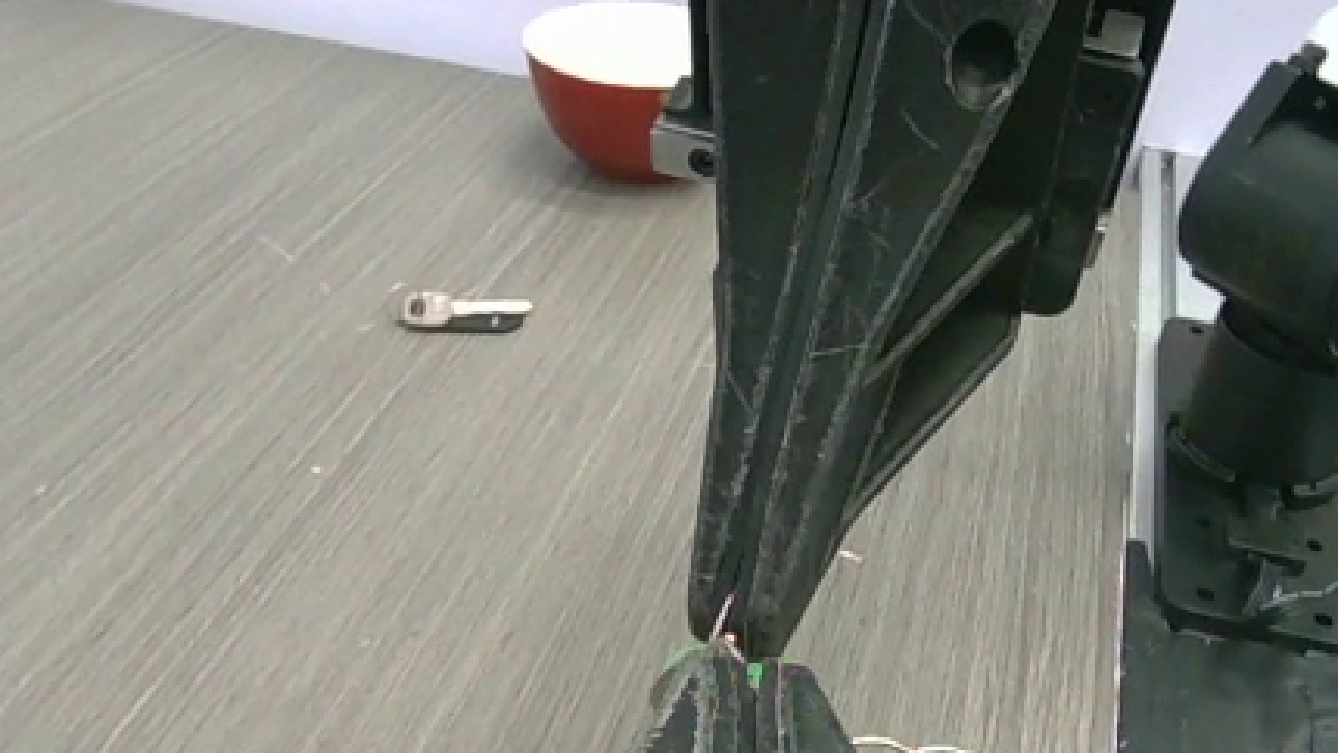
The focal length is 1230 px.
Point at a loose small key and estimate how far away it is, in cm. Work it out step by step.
Position in the image: (462, 309)
Edges: (396, 311), (530, 311)
Span in pixels = 530 - 396 = 134 px
Actual span ≈ 5.6 cm
Distance = focal length × actual span / span in pixels = 1230 × 5.6 / 134 = 51.4 cm
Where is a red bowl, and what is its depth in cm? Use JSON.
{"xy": [608, 82], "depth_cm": 56.5}
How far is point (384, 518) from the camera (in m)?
0.420
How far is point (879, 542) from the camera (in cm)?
43.4
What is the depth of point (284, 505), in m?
0.422
